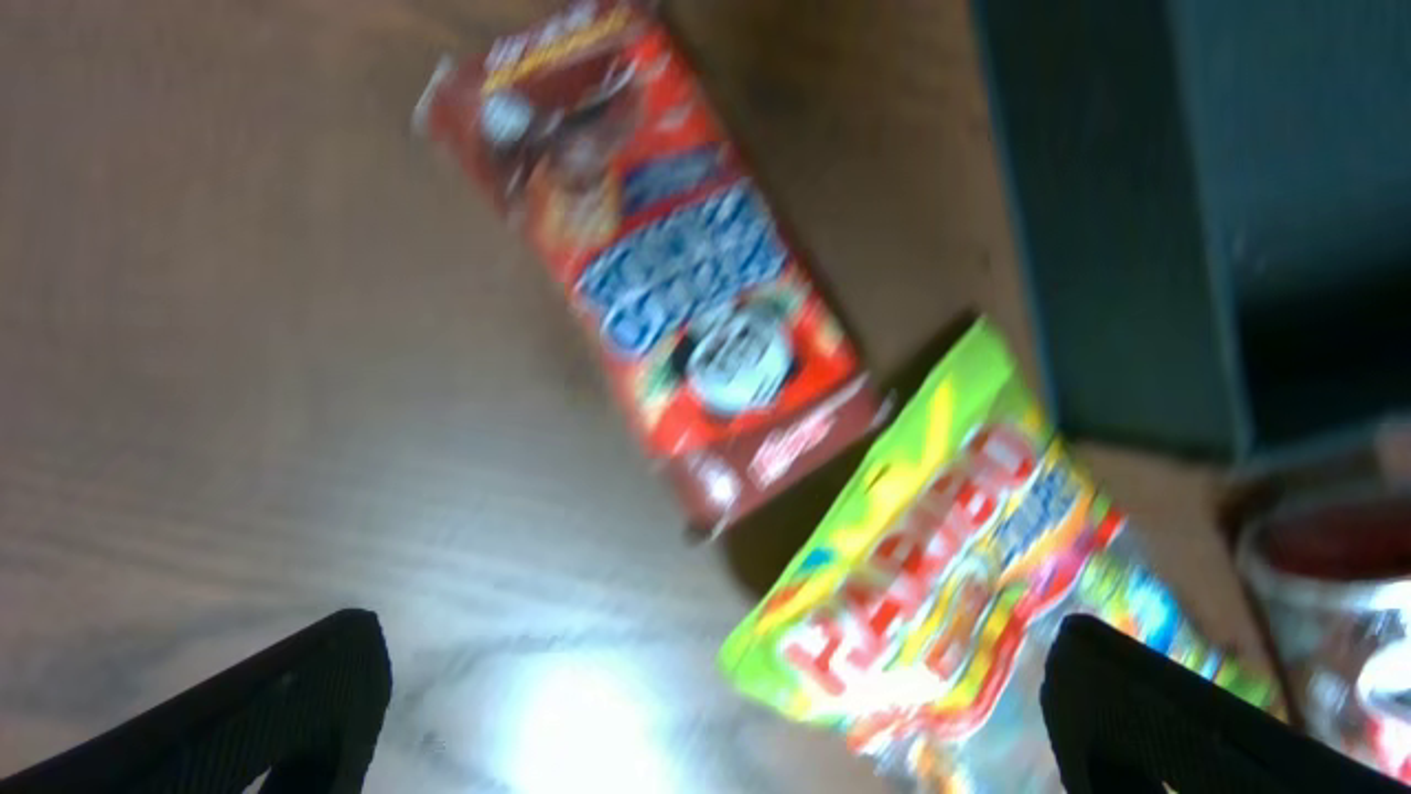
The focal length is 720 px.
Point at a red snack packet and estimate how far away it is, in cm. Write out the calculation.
Location: (660, 243)
Edge pixels: (569, 307), (753, 178)
Apparent size = √((753 - 569)² + (307 - 178)²) = 225 px
True size ≈ 6.3 cm
Distance from the camera = focal length × true size / apparent size = 720 × 6.3 / 225 = 20.2 cm
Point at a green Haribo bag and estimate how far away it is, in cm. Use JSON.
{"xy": [968, 576], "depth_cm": 23.3}
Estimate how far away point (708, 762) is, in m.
0.253
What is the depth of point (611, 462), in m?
0.241
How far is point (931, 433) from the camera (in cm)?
24.0
